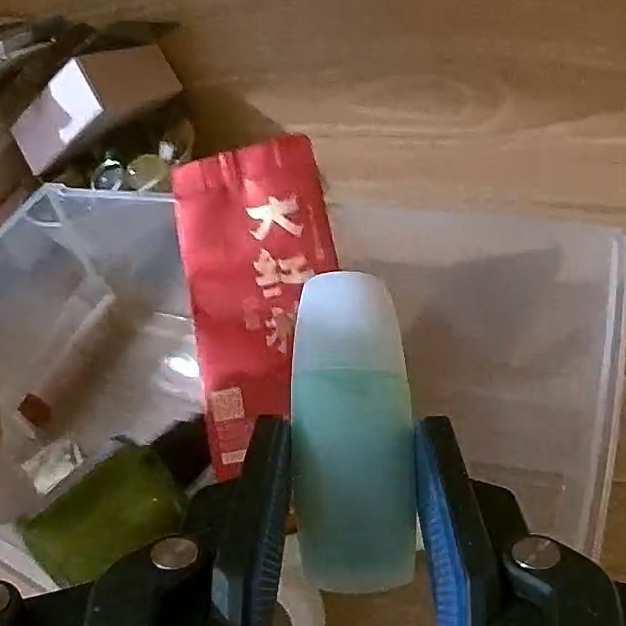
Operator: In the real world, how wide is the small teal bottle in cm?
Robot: about 2.4 cm
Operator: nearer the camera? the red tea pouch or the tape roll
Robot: the tape roll
